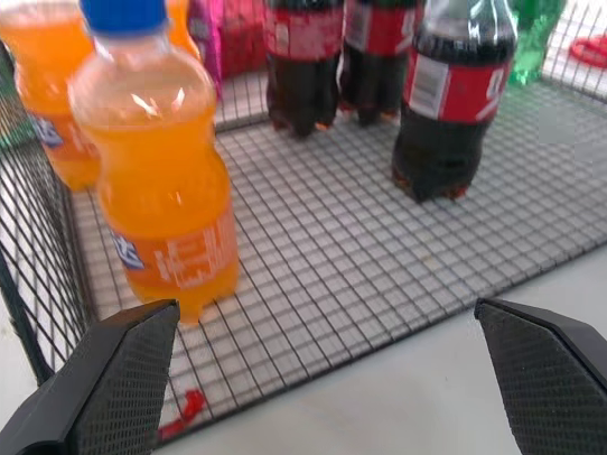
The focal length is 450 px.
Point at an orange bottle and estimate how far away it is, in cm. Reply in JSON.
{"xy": [142, 95], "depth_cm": 16.9}
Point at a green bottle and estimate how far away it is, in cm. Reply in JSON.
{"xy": [538, 16], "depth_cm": 39.6}
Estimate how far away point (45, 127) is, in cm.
28.9
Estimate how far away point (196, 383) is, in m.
0.22
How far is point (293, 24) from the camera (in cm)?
30.5
